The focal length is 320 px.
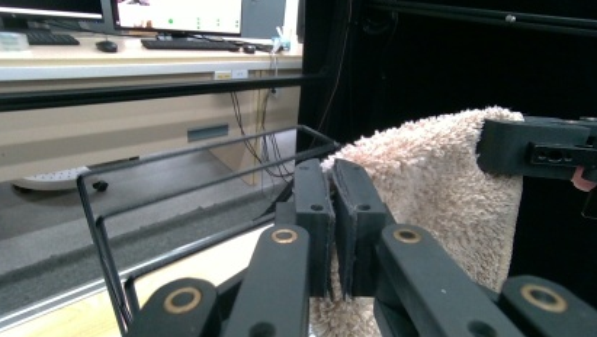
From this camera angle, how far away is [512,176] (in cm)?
15.3

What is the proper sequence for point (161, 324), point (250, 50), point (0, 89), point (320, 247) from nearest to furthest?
point (161, 324), point (320, 247), point (0, 89), point (250, 50)

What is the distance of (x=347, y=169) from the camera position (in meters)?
0.102

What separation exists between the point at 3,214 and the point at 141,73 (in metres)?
0.942

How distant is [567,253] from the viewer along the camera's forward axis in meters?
1.033

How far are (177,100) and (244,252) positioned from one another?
1.016m

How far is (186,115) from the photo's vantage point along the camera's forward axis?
1409mm

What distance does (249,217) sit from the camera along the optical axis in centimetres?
159.3

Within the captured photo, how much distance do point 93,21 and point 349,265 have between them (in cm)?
169.8

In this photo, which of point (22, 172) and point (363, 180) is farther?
point (22, 172)

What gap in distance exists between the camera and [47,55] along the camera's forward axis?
1.028 metres

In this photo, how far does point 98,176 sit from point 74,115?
67.7 centimetres

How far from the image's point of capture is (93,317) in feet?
1.337

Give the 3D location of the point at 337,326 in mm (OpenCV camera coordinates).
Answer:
(13, 52, 105)

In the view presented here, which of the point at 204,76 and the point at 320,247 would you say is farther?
the point at 204,76

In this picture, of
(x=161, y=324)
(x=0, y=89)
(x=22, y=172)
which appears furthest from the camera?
(x=22, y=172)

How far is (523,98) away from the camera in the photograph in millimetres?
1023

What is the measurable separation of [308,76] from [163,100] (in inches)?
24.30

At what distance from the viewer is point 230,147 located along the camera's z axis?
1899 millimetres

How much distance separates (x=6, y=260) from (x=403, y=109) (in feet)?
5.563

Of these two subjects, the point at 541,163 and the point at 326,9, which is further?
the point at 326,9

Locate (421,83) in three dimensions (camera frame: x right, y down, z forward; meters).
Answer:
(0.507, -0.349, 1.297)

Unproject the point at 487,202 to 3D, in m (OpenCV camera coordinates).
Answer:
(0.095, 0.017, 0.158)
